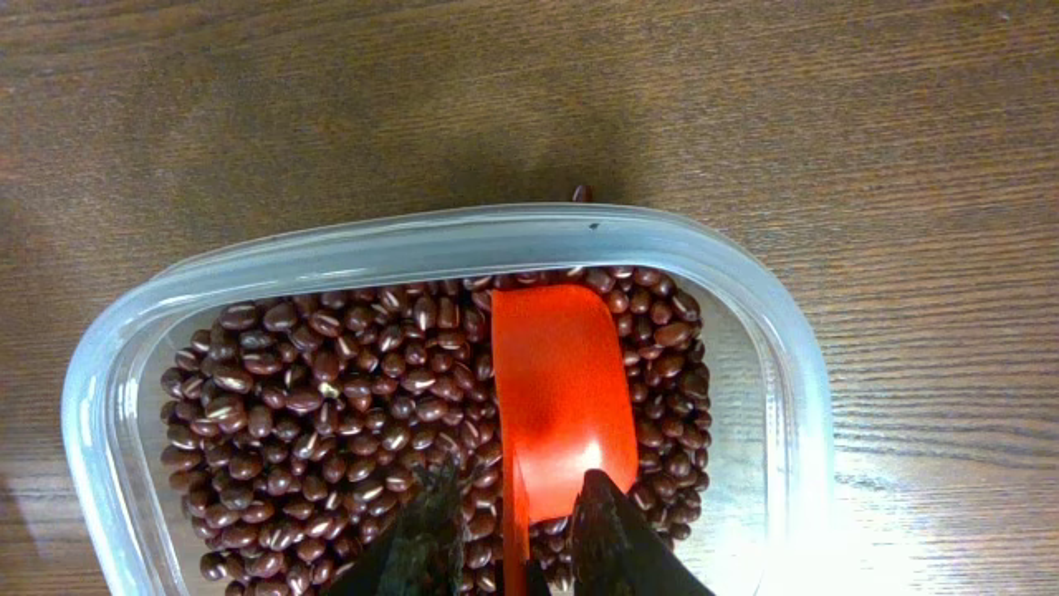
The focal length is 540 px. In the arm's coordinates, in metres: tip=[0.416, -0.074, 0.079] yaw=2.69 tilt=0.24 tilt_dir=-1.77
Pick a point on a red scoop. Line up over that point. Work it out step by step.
Red scoop: pixel (560, 389)
Where the gripper would land: (529, 450)
Error right in the picture: about 0.007 m
Error up in the picture: about 0.011 m
Picture right, in the arm's axes = (cos(yaw), sin(yaw)) = (cos(2.69), sin(2.69)) = (-0.900, 0.436)
Picture up, in the arm's axes = (-sin(yaw), cos(yaw)) = (-0.436, -0.900)
Move = error right * picture right + error up * picture up = 0.007 * (-0.900, 0.436) + 0.011 * (-0.436, -0.900) = (-0.011, -0.007) m
New position = tip + move = (0.416, -0.074) + (-0.011, -0.007) = (0.405, -0.081) m
Distance to move = sqrt((-0.011)^2 + (-0.007)^2) = 0.013 m
Lined up to begin with (within 0.02 m)? 0.013 < 0.02, so yes
